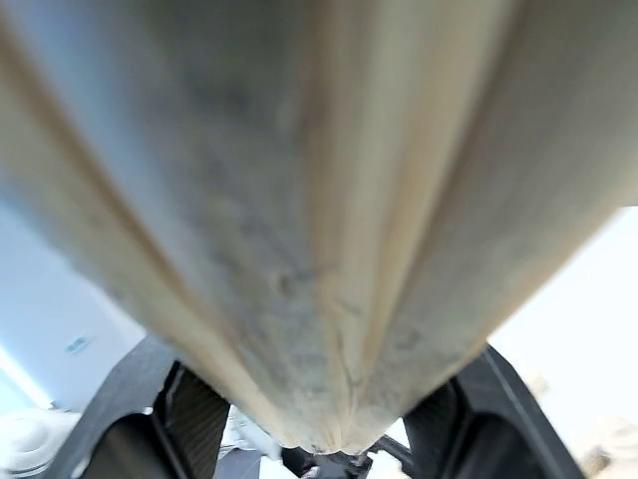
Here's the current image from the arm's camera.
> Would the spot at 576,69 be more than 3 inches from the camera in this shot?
no
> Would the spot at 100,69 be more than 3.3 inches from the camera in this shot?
no
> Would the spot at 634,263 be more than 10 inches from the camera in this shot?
yes
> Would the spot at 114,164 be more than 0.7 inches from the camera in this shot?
yes
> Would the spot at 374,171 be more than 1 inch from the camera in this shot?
yes
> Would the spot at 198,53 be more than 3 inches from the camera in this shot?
no
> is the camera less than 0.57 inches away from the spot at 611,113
no
